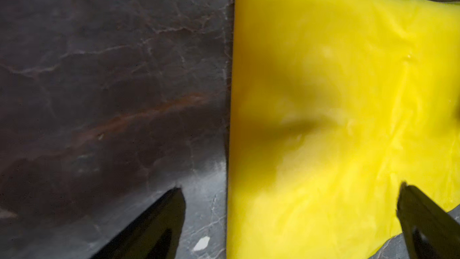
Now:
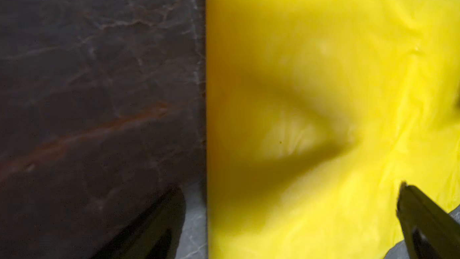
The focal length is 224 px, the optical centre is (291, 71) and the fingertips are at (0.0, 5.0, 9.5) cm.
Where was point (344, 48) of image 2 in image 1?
[344, 52]
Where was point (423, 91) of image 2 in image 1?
[416, 94]
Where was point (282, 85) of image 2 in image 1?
[292, 81]
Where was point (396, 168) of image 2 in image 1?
[392, 162]
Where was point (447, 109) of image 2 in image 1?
[440, 113]
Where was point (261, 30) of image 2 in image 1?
[277, 37]
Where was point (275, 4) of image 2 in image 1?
[288, 17]
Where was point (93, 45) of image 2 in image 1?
[150, 45]
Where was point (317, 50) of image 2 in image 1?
[321, 53]
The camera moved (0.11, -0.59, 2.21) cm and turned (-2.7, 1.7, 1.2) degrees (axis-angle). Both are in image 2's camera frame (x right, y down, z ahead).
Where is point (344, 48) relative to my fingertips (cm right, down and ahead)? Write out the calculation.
Match in image 1: (344, 52)
Lens distortion: small
Without the rotation = (344, 52) rotated by (2.7, -1.7, -1.2) degrees = (337, 40)
Disparity in y = 40 - 48 = -8 px, too small to triangulate
Depth ~ 11.0 cm
Right of the camera = (x - centre x) * depth / focal length = (344 - 291) * 11.0 / 224 = 2.6 cm
Down from the camera = (y - centre y) * depth / focal length = (48 - 71) * 11.0 / 224 = -1.1 cm
From the fingertips = (right, down, depth) - fingertips = (2.6, -1.1, 11.0) - (0.0, 5.0, 9.5) = (2.6, -6.1, 1.5) cm
Between the fingers? no
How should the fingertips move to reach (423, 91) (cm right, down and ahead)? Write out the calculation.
Match in image 1: (416, 94)
Lens distortion: small
Without the rotation = (416, 94) rotated by (2.7, -1.7, -1.2) degrees = (407, 81)
Disparity in x = 407 - 423 = -16 px
Pixels from centre = 407 - 291 = 116 px
Depth = (focal length * move right - pixels from centre * move ahead) / disparity = (224 * 0.11 - 116 * 2.21) / (-16) = (24.64 - 256.36) / (-16) = -231.72 / (-16) = 14.5 cm
Right of the camera = (x - centre x) * depth / focal length = (423 - 291) * 14.5 / 224 = 8.5 cm
Down from the camera = (y - centre y) * depth / focal length = (91 - 71) * 14.5 / 224 = 1.3 cm
From the fingertips = (right, down, depth) - fingertips = (8.5, 1.3, 14.5) - (0.0, 5.0, 9.5) = (8.5, -3.7, 5.0) cm
Between the fingers? no
